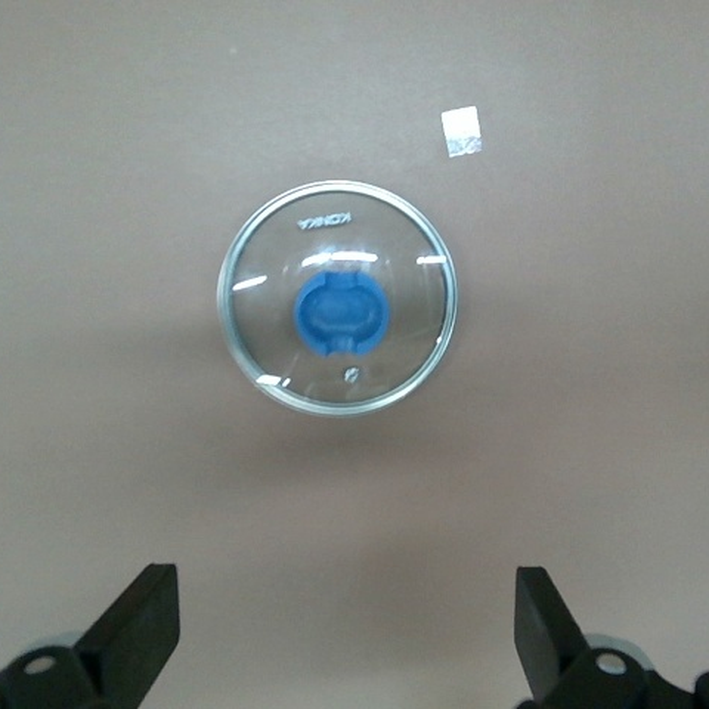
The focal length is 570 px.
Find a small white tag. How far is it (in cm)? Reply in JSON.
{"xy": [461, 133], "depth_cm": 39.8}
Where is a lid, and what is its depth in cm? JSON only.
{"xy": [341, 313], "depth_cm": 40.0}
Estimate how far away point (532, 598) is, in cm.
13.1
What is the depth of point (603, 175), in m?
0.41
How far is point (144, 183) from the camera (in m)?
0.39
